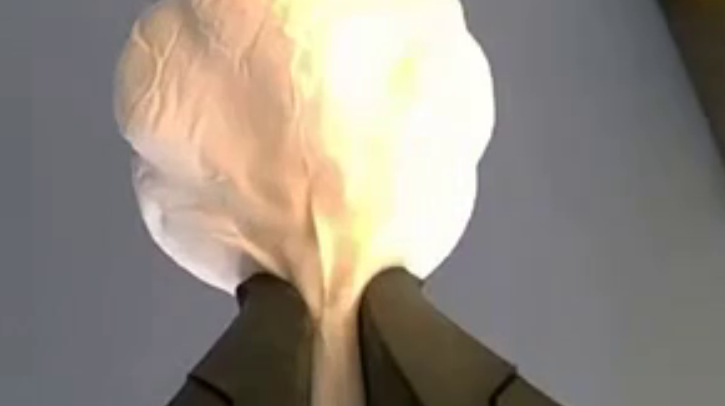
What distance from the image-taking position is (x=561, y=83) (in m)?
0.392

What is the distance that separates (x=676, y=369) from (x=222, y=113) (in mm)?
303

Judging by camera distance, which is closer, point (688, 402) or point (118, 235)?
point (118, 235)

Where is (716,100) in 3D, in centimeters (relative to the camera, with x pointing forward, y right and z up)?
(41.7, 16.7, 4.9)

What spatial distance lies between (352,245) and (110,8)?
24.2cm

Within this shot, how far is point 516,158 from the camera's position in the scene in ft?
1.194

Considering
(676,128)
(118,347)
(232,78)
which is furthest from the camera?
(676,128)

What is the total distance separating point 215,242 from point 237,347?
0.027m

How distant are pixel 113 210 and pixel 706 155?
11.22 inches

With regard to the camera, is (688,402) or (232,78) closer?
(232,78)

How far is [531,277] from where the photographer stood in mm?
344

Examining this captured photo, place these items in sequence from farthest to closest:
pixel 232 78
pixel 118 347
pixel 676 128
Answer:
pixel 676 128 → pixel 118 347 → pixel 232 78

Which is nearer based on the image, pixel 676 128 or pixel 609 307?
pixel 609 307

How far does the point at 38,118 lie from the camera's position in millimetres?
278

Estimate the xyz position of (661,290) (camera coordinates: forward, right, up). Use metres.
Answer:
(0.371, 0.126, -0.037)

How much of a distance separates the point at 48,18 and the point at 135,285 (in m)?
0.110

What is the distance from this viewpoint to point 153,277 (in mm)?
276

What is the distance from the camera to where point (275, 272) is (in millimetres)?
104

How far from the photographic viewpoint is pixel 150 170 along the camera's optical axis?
10.9 cm

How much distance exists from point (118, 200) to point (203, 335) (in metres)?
0.057

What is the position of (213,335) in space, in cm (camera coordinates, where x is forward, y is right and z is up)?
(27.8, -5.3, -4.6)

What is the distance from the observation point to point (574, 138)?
382 mm

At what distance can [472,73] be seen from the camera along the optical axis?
0.114 meters
